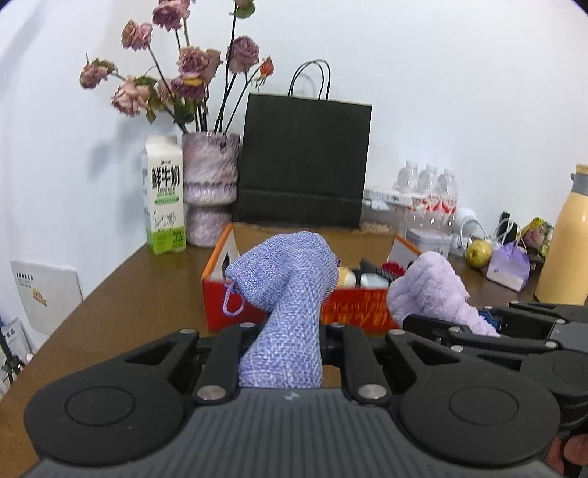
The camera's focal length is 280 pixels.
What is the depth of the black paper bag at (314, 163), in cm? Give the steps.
Real size: about 25.4 cm
Endpoints: (241, 156), (365, 169)
Size in the image = sqrt((365 - 241)^2 + (169 - 156)^2) = 125 px
Depth = focal length * real size / size in the image = 280 * 25.4 / 125 = 56.9 cm
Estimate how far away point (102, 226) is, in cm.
65.9
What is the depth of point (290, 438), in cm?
4.4
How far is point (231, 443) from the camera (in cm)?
4.2
